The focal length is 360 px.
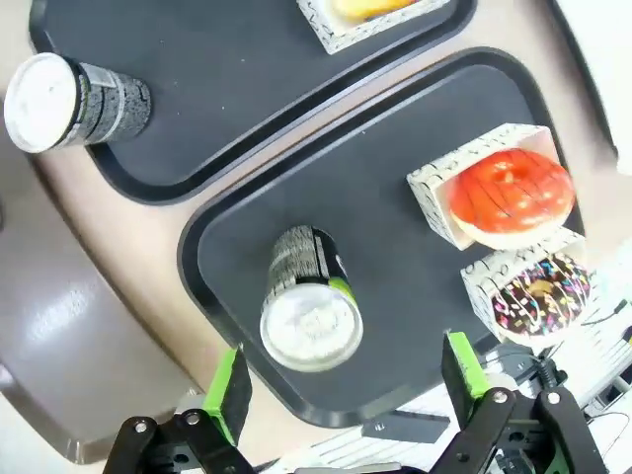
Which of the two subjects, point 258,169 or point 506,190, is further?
point 258,169

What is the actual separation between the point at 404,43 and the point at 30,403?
57.6cm

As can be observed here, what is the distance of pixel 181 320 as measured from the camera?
301 millimetres

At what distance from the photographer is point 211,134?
24.9 cm

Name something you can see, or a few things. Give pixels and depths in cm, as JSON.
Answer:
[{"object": "grey-silver can", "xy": [309, 312], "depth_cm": 17.7}, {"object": "sprinkled chocolate donut", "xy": [538, 291], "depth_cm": 24.9}, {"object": "black tray", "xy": [414, 248], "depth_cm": 29.5}, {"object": "red-iced donut", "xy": [511, 192], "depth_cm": 20.7}]

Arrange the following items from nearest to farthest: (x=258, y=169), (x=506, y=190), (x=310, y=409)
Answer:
(x=506, y=190), (x=258, y=169), (x=310, y=409)

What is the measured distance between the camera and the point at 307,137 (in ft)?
0.827

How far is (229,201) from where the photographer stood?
0.268m

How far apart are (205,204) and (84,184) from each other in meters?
0.114

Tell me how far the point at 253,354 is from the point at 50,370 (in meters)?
0.251

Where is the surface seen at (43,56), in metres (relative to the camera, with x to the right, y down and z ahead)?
(-0.141, -0.100, 0.119)

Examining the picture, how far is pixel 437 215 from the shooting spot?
0.800ft

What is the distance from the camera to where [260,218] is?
27.5 centimetres

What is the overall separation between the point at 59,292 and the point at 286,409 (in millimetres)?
254

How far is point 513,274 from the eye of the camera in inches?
10.48

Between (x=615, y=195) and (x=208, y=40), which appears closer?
(x=208, y=40)

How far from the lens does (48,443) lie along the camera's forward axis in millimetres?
323

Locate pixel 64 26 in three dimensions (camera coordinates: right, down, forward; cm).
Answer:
(-22.0, -19.5, 19.8)
